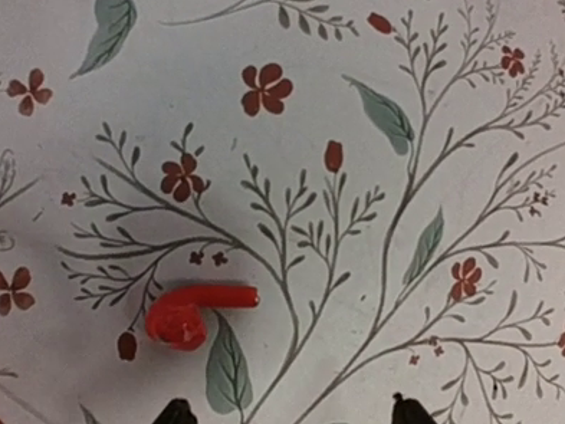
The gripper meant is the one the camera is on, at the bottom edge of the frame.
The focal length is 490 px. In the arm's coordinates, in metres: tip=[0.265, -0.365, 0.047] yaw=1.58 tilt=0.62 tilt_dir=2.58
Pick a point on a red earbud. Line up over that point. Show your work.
Red earbud: at (174, 322)
Going straight down, the gripper lands at: (239, 359)
Error right in the image ≈ -0.019 m
Error up in the image ≈ 0.013 m
Image right, in the arm's axes = (cos(yaw), sin(yaw)) = (cos(1.58), sin(1.58)) = (-0.009, 1.000)
Image up, in the arm's axes = (-sin(yaw), cos(yaw)) = (-1.000, -0.009)
Move = error right * image right + error up * image up = -0.019 * (-0.009, 1.000) + 0.013 * (-1.000, -0.009) = (-0.013, -0.019) m
Target = tip + move = (0.265, -0.365) + (-0.013, -0.019) = (0.252, -0.384) m
Distance to move = sqrt((-0.013)^2 + (-0.019)^2) = 0.023 m
Lined up before the move (within 0.02 m)? 0.023 >= 0.02, so no
